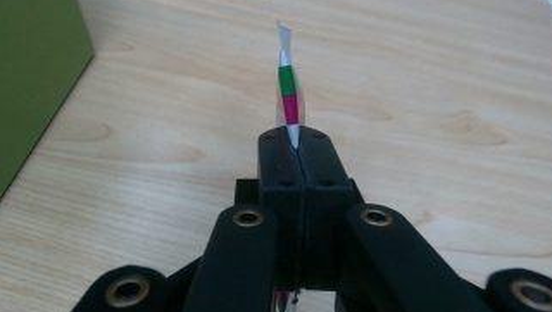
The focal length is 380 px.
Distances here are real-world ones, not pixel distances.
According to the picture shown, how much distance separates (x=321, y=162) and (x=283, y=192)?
0.016m

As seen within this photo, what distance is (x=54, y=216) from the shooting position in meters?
0.164

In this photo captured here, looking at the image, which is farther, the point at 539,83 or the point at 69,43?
the point at 539,83

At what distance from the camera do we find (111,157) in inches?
7.27

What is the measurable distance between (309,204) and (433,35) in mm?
242

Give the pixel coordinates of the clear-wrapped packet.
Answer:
(288, 95)

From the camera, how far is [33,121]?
0.175m

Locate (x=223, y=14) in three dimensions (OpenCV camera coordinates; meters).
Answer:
(-0.037, -0.100, 0.259)

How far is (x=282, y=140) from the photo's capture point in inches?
4.47

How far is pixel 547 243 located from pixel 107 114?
235mm

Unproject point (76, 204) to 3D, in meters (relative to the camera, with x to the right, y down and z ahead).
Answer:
(-0.093, 0.022, 0.169)

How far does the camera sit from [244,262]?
6.2 centimetres

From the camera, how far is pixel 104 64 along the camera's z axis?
0.717 feet

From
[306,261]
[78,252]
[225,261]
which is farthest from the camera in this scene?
[78,252]

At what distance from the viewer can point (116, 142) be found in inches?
7.49

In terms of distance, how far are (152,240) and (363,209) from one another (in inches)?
4.54

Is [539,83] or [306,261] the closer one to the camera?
[306,261]

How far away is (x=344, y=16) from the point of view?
10.84 inches
